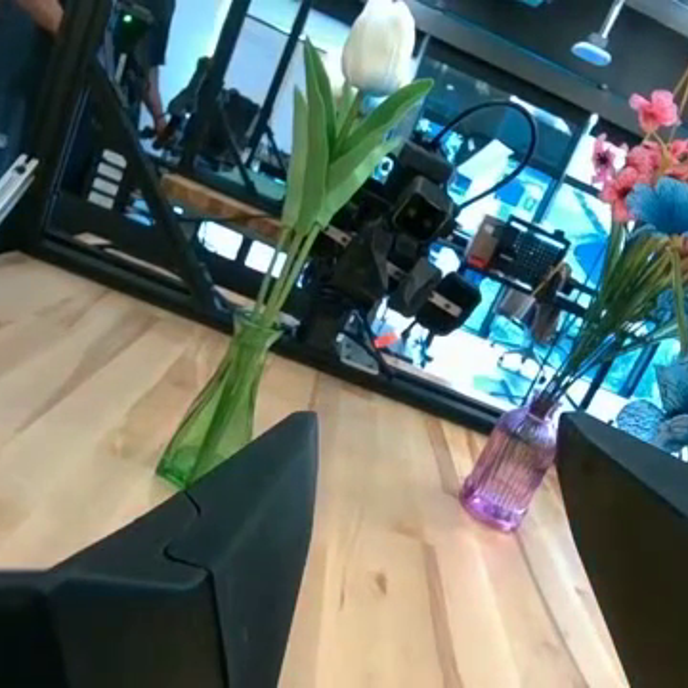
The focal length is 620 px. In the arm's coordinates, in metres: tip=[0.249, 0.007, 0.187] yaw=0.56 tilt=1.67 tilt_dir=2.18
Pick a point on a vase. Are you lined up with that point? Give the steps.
Vase: at (213, 432)
Where the gripper would land if lowered vertically: below the image
Offset right in the image ≈ -0.075 m
Offset up in the image ≈ 0.303 m
Image right, in the arm's axes = (cos(yaw), sin(yaw)) = (cos(0.56), sin(0.56)) = (0.847, 0.531)
Image up, in the arm's axes = (-sin(yaw), cos(yaw)) = (-0.531, 0.847)
Move = offset right × image right + offset up × image up = -0.075 × (0.847, 0.531) + 0.303 × (-0.531, 0.847) = (-0.224, 0.217) m
New position = tip + move = (0.249, 0.007) + (-0.224, 0.217) = (0.025, 0.224) m
Length of the move = √((-0.224)² + 0.217²) = 0.312 m
Lined up (within 0.02 m)? 0.312 ≥ 0.02, so no
